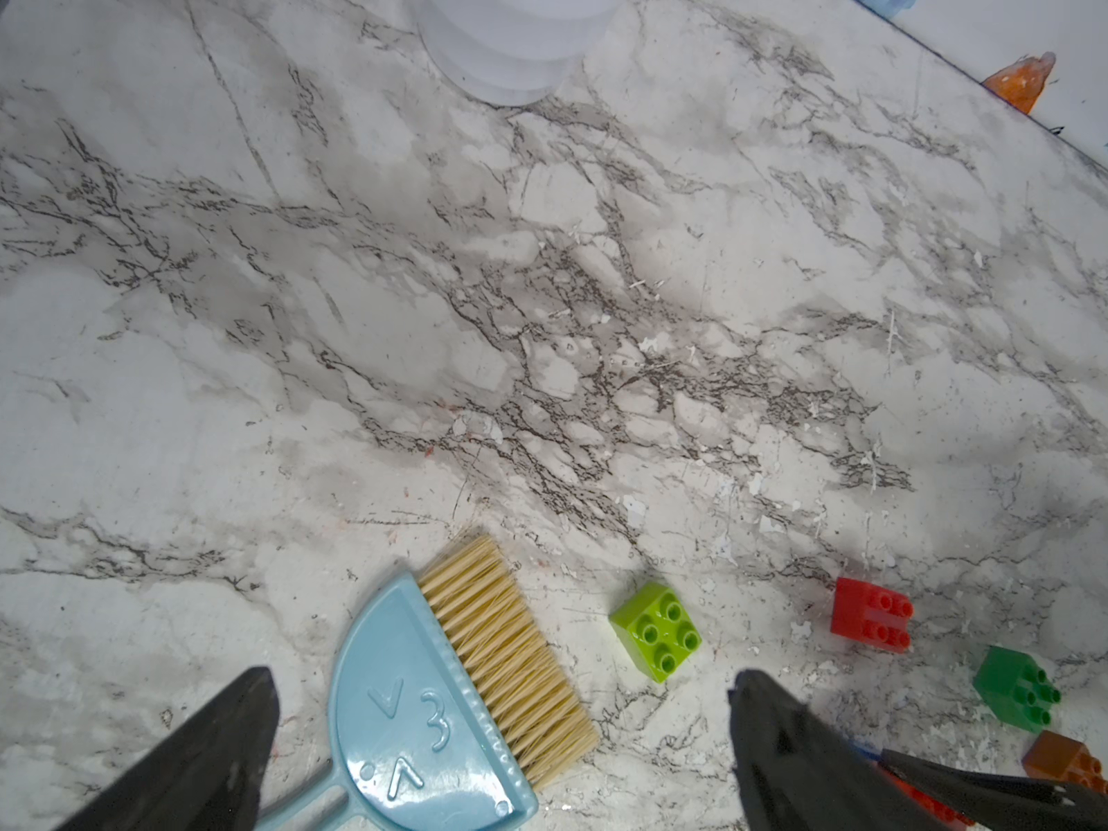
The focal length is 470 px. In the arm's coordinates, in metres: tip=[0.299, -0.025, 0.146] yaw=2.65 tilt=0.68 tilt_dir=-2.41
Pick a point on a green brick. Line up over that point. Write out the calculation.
Green brick: pixel (653, 624)
Spot straight below the gripper: (425, 586)
Error right in the image ≈ 0.109 m
Error up in the image ≈ -0.019 m
Image right, in the arm's axes = (cos(yaw), sin(yaw)) = (cos(2.65), sin(2.65)) = (-0.882, 0.472)
Image up, in the arm's axes = (-sin(yaw), cos(yaw)) = (-0.472, -0.882)
Move = error right × image right + error up × image up = 0.109 × (-0.882, 0.472) + (-0.019) × (-0.472, -0.882) = (-0.087, 0.068) m
Goal = tip + move = (0.299, -0.025) + (-0.087, 0.068) = (0.212, 0.043) m
Length of the move = √((-0.087)² + 0.068²) = 0.110 m
Already lined up (within 0.02 m)? 0.110 ≥ 0.02, so no
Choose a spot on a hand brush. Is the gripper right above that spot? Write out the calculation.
Hand brush: pixel (459, 719)
Spot straight below the gripper: (425, 586)
Error right in the image ≈ 0.017 m
Error up in the image ≈ -0.057 m
Image right, in the arm's axes = (cos(yaw), sin(yaw)) = (cos(2.65), sin(2.65)) = (-0.882, 0.472)
Image up, in the arm's axes = (-sin(yaw), cos(yaw)) = (-0.472, -0.882)
Move = error right × image right + error up × image up = 0.017 × (-0.882, 0.472) + (-0.057) × (-0.472, -0.882) = (0.012, 0.058) m
Goal = tip + move = (0.299, -0.025) + (0.012, 0.058) = (0.311, 0.033) m
Length of the move = √(0.012² + 0.058²) = 0.059 m
Lined up (within 0.02 m)? 0.059 ≥ 0.02, so no
